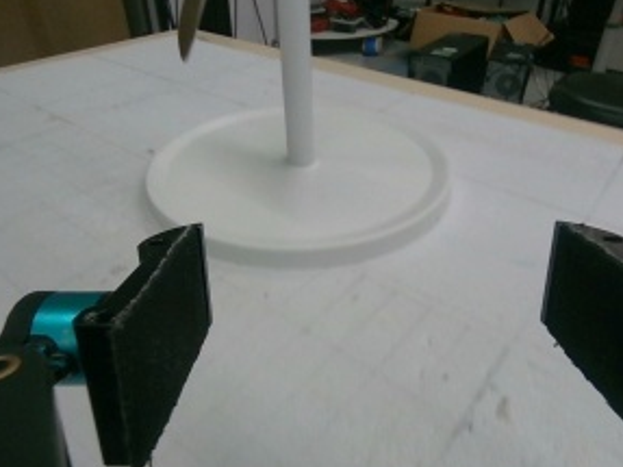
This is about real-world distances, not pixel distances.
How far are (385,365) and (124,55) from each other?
0.549m

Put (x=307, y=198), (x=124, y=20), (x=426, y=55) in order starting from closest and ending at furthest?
(x=307, y=198), (x=426, y=55), (x=124, y=20)

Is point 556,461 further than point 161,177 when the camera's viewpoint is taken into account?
No

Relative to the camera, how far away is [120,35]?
75.78 inches

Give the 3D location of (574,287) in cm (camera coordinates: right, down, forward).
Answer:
(5.1, 1.1, 9.0)

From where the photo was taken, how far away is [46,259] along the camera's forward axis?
264 millimetres

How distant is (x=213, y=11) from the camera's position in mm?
1436

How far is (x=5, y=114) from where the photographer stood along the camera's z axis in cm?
44.2

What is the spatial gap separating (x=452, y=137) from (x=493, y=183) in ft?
0.256

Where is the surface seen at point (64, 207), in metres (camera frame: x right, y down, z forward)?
(-0.159, -0.017, 0.309)

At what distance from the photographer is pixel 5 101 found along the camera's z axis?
0.469m

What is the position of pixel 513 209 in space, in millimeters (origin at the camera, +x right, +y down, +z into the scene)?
(131, -15, 300)

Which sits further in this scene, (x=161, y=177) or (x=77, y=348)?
(x=161, y=177)

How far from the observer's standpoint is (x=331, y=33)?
2946mm

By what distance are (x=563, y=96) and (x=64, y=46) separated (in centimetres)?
171.1

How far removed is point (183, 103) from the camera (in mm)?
460

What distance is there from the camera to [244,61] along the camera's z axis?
1.874 feet

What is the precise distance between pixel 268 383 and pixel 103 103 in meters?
0.373

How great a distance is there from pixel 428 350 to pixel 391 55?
3.088m

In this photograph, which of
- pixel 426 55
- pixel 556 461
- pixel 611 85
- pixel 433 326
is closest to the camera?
pixel 556 461

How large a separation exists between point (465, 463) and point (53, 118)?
17.06 inches

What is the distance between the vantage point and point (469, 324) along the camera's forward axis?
221 millimetres
